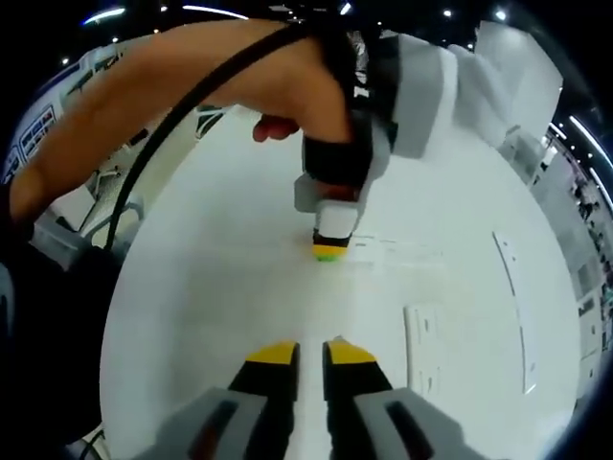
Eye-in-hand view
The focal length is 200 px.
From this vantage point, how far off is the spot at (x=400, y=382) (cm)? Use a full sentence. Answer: In camera coordinates, the spot at (x=400, y=382) has a depth of 13.0 centimeters.
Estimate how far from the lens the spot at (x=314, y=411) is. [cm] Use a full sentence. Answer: The camera sees the spot at (x=314, y=411) at a depth of 11.7 centimeters.
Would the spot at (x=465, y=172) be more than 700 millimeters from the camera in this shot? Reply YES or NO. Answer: NO
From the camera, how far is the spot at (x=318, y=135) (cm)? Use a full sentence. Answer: The spot at (x=318, y=135) has a depth from the camera of 7.7 centimeters.
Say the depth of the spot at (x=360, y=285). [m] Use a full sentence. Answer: Relative to the camera, the spot at (x=360, y=285) sits at a depth of 0.182 meters.
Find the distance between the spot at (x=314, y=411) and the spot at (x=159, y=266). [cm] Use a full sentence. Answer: As the crow flies, the spot at (x=314, y=411) to the spot at (x=159, y=266) is 20.4 centimeters.
